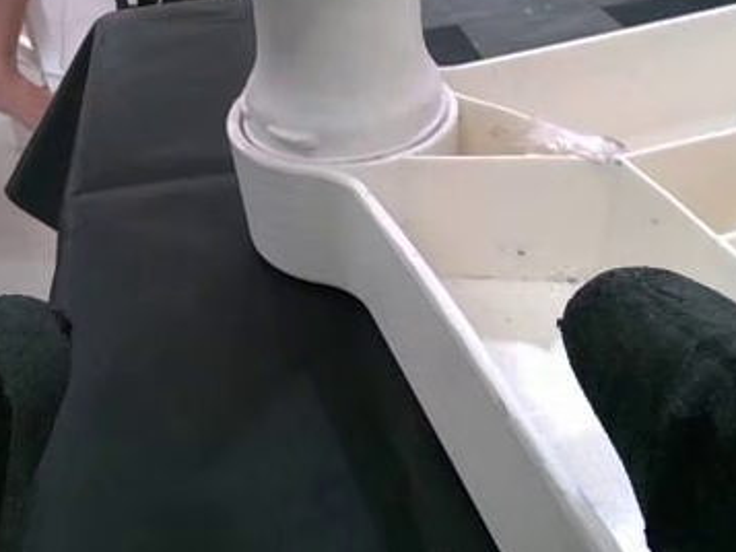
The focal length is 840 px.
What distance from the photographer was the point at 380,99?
0.250 meters

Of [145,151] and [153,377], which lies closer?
[153,377]

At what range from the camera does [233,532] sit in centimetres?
21.8

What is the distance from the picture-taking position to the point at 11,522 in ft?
0.266

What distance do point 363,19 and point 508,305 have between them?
0.314ft

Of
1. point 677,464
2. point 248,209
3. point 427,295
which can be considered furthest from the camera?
point 248,209

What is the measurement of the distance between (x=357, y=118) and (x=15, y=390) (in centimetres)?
18.3

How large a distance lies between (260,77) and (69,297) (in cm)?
10.8

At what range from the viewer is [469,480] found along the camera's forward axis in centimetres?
21.6

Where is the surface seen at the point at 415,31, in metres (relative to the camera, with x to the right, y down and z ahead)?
(0.014, -0.074, 0.253)

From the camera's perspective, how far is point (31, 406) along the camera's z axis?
8.4 cm

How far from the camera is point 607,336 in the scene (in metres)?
0.099

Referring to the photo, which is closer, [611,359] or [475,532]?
[611,359]

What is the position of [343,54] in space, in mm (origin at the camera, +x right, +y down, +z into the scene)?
(-8, -65, 243)

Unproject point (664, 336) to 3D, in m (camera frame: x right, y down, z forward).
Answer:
(0.029, 0.006, 0.090)

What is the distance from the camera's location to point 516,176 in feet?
0.811

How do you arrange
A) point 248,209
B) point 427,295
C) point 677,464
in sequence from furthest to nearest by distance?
point 248,209 > point 427,295 > point 677,464

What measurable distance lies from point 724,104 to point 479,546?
0.189 meters

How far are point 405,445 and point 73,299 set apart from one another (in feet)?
0.437

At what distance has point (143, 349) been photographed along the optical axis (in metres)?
0.270

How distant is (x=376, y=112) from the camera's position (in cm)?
25.1

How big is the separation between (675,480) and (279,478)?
0.159 m

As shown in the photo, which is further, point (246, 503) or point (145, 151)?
point (145, 151)
